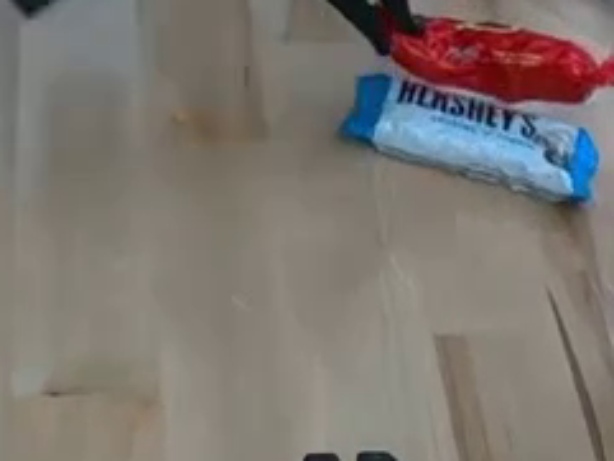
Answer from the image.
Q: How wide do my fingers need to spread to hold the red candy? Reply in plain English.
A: About 0.9 in.
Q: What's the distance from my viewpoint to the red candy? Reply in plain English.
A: The depth is 11.0 in.
